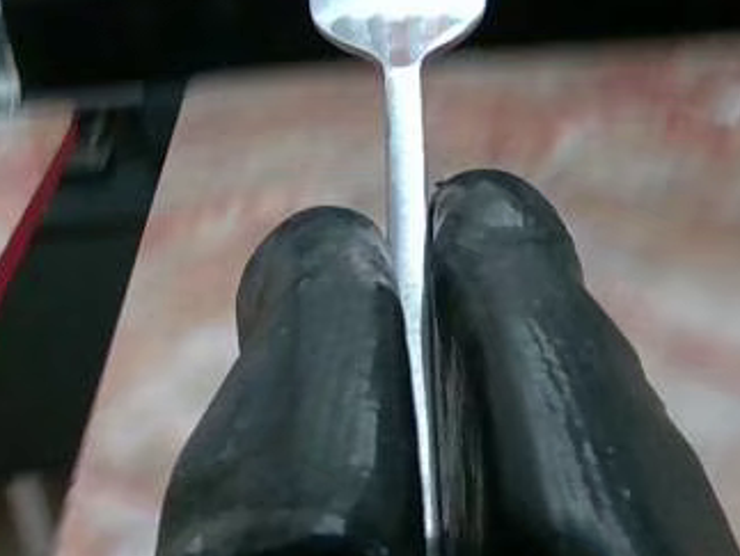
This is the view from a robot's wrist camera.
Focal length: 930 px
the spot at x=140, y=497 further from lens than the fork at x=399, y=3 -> Yep.
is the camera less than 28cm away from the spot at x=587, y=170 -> Nope.
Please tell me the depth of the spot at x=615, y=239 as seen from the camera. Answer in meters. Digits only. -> 0.509
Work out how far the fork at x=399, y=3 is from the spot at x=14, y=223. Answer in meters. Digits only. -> 0.512
